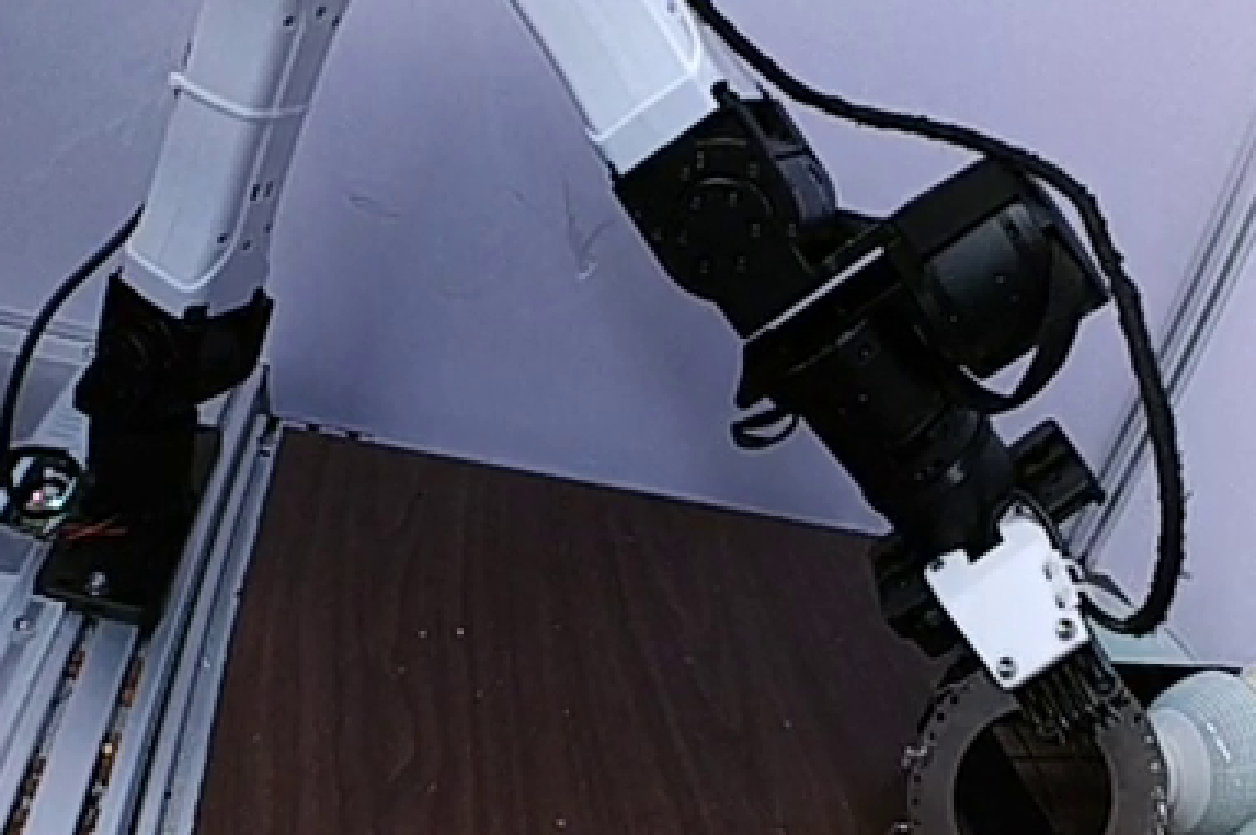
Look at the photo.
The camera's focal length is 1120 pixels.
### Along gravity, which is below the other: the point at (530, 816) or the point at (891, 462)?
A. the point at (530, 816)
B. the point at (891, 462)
A. the point at (530, 816)

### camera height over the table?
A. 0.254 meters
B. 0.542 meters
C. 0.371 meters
C. 0.371 meters

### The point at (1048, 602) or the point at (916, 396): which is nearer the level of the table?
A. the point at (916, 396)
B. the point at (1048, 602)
B. the point at (1048, 602)

